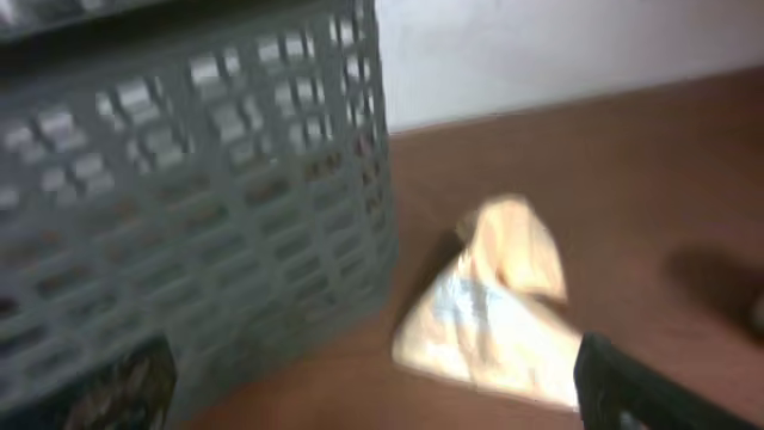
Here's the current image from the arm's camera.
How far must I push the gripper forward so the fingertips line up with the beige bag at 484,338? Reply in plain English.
The approach depth from the fingertips to the beige bag at 484,338 is about 13.4 centimetres.

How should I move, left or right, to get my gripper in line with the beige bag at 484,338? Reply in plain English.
With respect to the fingers, the beige bag at 484,338 is located on the right.

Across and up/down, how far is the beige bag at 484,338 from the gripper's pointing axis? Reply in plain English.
The alignment correction needed for the beige bag at 484,338 in the tool frame is 7.1 centimetres to the right and 11.6 centimetres down.

